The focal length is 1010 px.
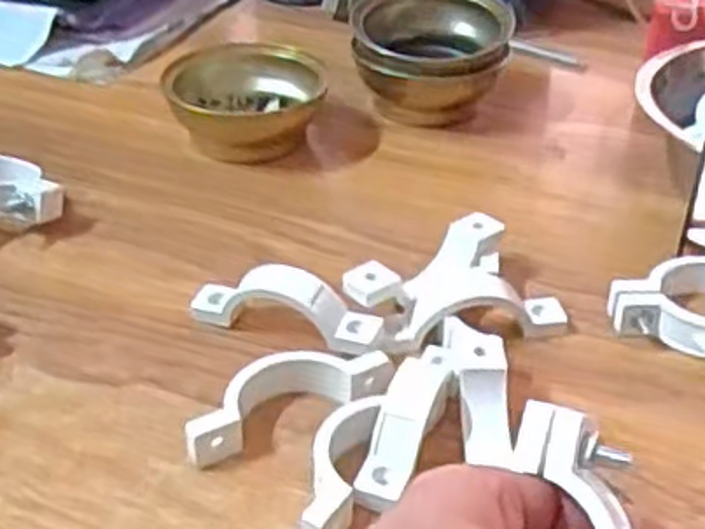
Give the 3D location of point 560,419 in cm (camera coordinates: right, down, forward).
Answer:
(6.0, 4.5, 29.3)

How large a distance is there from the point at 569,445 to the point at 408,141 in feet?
1.154

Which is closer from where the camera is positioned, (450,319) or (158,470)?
(158,470)

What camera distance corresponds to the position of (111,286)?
0.488 metres

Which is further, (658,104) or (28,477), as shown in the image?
(658,104)

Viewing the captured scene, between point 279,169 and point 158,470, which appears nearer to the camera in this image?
point 158,470

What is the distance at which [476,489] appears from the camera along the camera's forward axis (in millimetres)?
271

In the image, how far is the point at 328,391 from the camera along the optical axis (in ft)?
1.372

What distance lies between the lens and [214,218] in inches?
21.17

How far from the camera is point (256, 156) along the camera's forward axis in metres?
0.593

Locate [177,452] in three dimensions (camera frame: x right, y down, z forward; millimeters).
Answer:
(-69, 75, 397)

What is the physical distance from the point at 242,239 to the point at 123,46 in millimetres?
252

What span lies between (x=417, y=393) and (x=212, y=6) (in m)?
0.499

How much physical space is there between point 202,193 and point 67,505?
0.234m

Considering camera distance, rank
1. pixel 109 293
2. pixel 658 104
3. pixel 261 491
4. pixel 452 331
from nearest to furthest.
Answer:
1. pixel 261 491
2. pixel 452 331
3. pixel 109 293
4. pixel 658 104

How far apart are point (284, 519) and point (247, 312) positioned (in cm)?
12.3

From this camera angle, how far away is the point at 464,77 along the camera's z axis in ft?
2.050

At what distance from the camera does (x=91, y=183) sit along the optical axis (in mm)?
571

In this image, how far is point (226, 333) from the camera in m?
0.459

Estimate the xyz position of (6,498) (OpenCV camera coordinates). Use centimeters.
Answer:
(-13.1, 8.8, 37.6)

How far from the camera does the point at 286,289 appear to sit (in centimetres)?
44.2

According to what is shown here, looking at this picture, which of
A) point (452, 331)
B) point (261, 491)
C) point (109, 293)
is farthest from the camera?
point (109, 293)
